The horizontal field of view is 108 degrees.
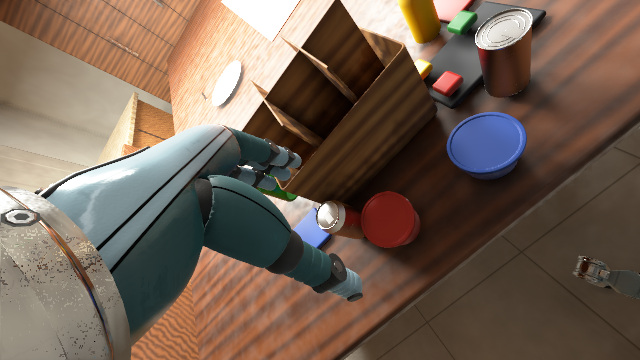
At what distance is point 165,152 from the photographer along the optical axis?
75mm

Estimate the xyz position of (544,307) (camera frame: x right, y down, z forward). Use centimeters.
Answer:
(82.8, 47.0, 86.8)

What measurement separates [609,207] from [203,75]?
87.66 inches

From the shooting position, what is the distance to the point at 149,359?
1.081 meters

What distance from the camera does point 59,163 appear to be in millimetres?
3077

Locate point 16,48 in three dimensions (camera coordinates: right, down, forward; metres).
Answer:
(-3.920, -1.699, 3.041)

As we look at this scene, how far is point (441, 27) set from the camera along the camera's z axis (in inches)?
22.21

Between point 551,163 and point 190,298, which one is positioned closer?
point 551,163

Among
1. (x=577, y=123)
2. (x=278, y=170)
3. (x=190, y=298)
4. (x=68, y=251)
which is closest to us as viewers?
(x=68, y=251)

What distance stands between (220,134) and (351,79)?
43.7 centimetres

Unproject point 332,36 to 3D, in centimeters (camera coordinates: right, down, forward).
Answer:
(2.2, -25.0, 41.0)

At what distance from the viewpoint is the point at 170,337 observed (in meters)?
1.198

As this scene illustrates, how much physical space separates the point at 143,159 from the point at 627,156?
1.402 meters

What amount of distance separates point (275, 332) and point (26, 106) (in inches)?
205.49

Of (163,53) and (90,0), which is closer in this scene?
(90,0)

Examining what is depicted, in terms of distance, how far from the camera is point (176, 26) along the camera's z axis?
268.3 centimetres

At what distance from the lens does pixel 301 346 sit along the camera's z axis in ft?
1.799

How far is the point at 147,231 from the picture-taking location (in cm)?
5.4

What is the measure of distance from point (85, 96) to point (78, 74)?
33.0 centimetres

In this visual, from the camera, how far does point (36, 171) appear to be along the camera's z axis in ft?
9.220

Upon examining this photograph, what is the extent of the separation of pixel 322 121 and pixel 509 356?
44.37 inches

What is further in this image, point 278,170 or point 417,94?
point 417,94

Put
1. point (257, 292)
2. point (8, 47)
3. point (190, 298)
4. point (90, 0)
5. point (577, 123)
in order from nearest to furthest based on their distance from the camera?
point (577, 123)
point (257, 292)
point (190, 298)
point (90, 0)
point (8, 47)
